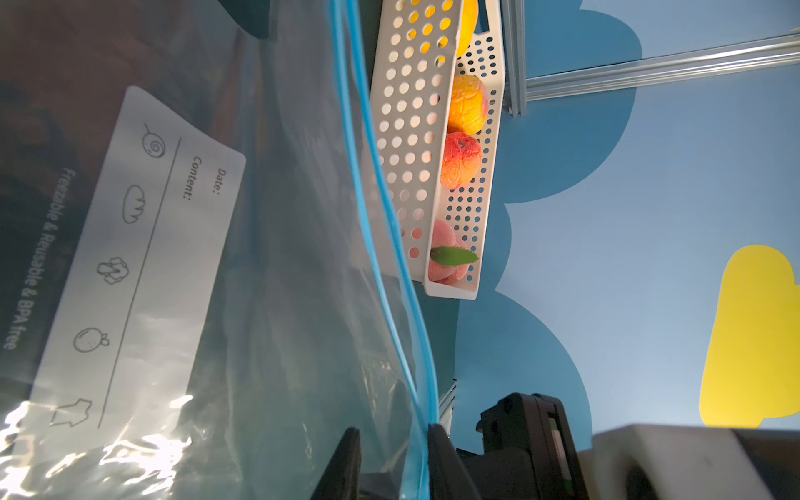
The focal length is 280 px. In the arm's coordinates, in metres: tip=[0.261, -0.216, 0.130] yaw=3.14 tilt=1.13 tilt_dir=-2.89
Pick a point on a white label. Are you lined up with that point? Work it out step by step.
White label: at (112, 377)
Spot straight below the gripper: (202, 355)
Error right in the picture ≈ -0.033 m
Error up in the picture ≈ 0.008 m, after correcting for the viewing angle (in raw pixels, the point is below the landing spot)
Picture right, in the arm's axes = (cos(yaw), sin(yaw)) = (cos(3.14), sin(3.14)) = (-1.000, 0.002)
Picture up, in the arm's axes = (-sin(yaw), cos(yaw)) = (-0.002, -1.000)
Move = error right * picture right + error up * picture up = -0.033 * (-1.000, 0.002) + 0.008 * (-0.002, -1.000) = (0.033, -0.008) m
New position = tip + move = (0.261, -0.216) + (0.033, -0.008) = (0.294, -0.224) m
Length of the move = sqrt(0.033^2 + (-0.008)^2) = 0.034 m
Lined up (within 0.02 m)? 0.034 >= 0.02, so no
